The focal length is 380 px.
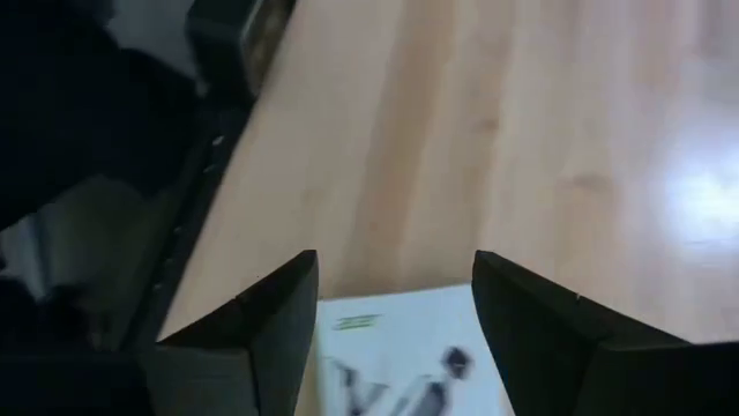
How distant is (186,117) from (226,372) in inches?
6.56

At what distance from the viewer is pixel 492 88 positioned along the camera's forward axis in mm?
236

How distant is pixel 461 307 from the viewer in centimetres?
18.3

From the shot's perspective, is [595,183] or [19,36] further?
[595,183]

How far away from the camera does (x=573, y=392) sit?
64mm

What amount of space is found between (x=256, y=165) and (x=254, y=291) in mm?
122

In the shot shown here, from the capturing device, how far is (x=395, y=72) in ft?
0.732

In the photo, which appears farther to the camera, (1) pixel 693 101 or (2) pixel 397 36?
(1) pixel 693 101

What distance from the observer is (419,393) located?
0.164 meters

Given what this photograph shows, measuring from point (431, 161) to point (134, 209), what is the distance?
151 millimetres

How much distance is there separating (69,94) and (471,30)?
0.228 metres

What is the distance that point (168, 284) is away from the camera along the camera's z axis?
0.168 metres

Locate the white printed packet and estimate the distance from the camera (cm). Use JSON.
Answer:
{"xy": [397, 349], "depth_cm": 16.8}

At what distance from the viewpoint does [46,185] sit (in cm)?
16.7

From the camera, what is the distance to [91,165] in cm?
17.3

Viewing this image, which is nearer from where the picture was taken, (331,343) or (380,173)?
(331,343)

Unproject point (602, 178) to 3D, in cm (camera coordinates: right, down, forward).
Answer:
(14.8, -1.9, 23.6)

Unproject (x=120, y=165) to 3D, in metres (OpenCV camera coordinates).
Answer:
(-0.116, -0.020, 0.175)
